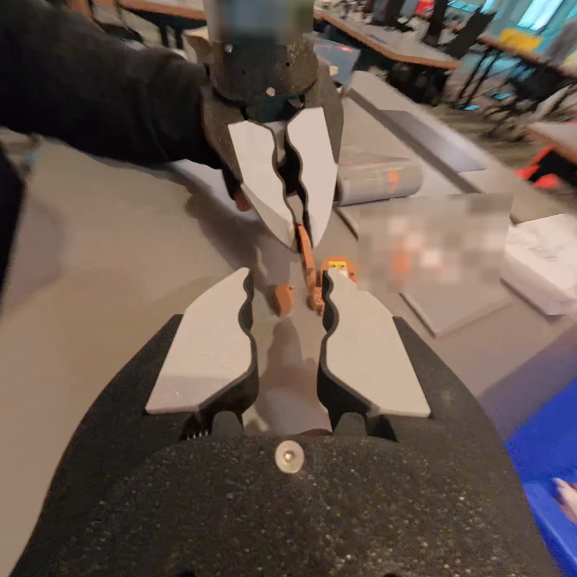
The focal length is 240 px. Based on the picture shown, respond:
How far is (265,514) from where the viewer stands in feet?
0.14

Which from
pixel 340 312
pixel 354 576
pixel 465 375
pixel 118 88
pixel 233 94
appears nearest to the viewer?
pixel 354 576

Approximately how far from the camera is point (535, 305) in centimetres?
26.8

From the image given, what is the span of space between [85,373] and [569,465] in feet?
0.87

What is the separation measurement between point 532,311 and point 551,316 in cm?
2.2

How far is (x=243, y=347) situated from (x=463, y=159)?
0.60 meters

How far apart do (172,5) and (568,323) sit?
1896 mm

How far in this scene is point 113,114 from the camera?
250 mm

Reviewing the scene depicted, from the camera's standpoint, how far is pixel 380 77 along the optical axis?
120.13 inches

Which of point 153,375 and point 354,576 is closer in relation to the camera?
point 354,576

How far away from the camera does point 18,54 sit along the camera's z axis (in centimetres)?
22.3

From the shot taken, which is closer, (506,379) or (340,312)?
(340,312)

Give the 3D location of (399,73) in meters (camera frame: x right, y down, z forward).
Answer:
(0.972, -1.879, 2.137)

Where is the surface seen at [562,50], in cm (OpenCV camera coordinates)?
(282.9, -245.2, 252.2)

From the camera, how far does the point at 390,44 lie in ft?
6.43

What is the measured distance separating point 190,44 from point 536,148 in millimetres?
4821

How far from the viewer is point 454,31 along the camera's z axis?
341.2 cm

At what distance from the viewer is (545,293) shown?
25.6cm

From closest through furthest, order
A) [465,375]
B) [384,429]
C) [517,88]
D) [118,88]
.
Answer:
[384,429] → [465,375] → [118,88] → [517,88]

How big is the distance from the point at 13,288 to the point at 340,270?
0.26m

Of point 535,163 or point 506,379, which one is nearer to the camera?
point 506,379

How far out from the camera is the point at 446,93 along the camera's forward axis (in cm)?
398.9

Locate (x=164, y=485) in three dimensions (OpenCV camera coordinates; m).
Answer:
(-0.023, 0.037, 0.045)
